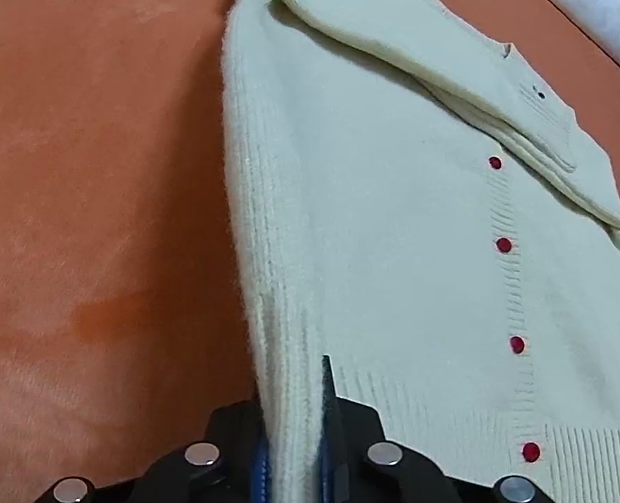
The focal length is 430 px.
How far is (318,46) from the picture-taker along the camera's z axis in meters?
0.270

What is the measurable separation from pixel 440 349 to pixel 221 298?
4.45 inches

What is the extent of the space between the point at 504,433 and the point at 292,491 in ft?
0.579

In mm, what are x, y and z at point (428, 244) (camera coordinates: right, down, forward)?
(68, -4, 243)

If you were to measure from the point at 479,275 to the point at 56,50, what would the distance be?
0.292m

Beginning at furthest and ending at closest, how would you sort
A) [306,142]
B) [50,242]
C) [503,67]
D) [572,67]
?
[572,67], [503,67], [306,142], [50,242]

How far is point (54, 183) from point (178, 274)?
7.6cm

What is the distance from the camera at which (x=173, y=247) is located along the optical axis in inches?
7.79

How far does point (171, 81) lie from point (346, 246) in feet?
0.466

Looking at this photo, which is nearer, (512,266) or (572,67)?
(512,266)

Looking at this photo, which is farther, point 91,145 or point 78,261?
point 91,145

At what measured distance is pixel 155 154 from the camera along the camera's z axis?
0.692 ft

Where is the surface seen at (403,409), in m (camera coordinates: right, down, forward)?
(0.042, 0.070, 0.180)

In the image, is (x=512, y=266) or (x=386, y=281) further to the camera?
(x=512, y=266)

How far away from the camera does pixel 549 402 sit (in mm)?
237

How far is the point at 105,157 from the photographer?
0.197 m

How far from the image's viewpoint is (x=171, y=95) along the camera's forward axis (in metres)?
0.229

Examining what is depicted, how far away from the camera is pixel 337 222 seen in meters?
0.212

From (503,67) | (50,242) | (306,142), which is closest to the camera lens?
(50,242)

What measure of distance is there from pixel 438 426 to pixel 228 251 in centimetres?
13.3

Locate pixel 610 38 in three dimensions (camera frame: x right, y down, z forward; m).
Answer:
(0.918, -0.648, 0.958)

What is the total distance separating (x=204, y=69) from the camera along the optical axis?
0.248 m

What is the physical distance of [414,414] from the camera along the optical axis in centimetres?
18.2
